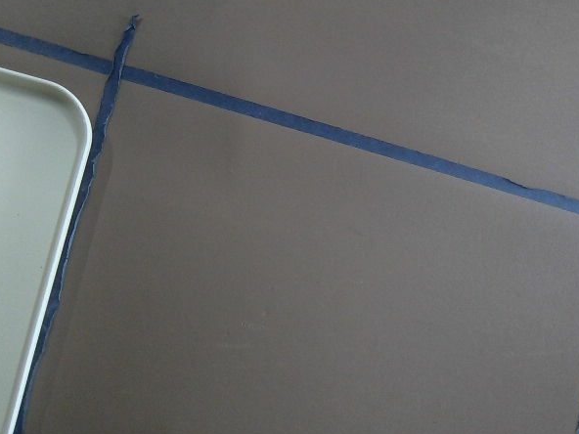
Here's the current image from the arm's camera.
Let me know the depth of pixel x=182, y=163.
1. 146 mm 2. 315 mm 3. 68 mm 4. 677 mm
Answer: 2
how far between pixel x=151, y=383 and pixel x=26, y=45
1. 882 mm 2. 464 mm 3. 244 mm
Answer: 3
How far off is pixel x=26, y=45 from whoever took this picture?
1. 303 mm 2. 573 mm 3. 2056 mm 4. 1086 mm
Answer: 1
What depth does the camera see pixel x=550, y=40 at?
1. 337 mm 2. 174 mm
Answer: 1
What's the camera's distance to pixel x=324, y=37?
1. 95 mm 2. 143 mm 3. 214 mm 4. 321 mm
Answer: 4
